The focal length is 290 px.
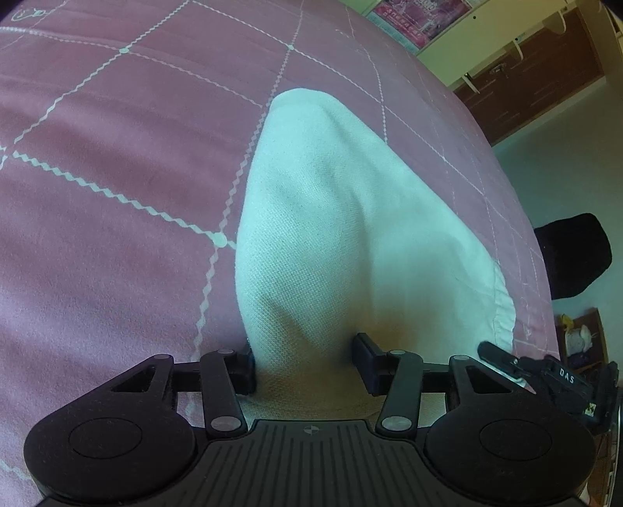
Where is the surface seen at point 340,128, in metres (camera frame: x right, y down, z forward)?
(0.023, -0.113, 0.214)

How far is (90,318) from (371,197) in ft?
0.652

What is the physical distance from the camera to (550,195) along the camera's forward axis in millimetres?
1891

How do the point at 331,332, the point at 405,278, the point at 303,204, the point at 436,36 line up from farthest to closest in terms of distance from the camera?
the point at 436,36
the point at 405,278
the point at 303,204
the point at 331,332

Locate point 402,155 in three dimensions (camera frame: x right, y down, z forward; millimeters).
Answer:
(119, -149, 349)

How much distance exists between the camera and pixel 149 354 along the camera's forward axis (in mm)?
115

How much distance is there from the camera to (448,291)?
0.231 m

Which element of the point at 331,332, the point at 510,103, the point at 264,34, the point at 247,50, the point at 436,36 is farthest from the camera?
the point at 510,103

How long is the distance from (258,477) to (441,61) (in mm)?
2088

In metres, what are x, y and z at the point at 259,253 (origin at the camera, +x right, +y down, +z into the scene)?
(-0.025, -0.008, 0.138)

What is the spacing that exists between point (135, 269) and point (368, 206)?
0.162 m

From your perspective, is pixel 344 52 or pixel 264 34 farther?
pixel 344 52

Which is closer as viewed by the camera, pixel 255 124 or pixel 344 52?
pixel 255 124

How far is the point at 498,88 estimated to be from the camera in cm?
182.0

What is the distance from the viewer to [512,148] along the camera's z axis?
230.6 cm

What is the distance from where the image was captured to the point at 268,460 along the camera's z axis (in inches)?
1.97

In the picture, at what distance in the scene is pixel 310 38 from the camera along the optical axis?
0.335m

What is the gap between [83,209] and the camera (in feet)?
0.381

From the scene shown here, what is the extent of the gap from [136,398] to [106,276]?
0.079 m

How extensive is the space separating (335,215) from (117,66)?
0.221m

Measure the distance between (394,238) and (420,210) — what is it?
5.5 centimetres

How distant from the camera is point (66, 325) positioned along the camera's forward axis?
0.310 ft

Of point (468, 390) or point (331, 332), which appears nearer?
point (468, 390)
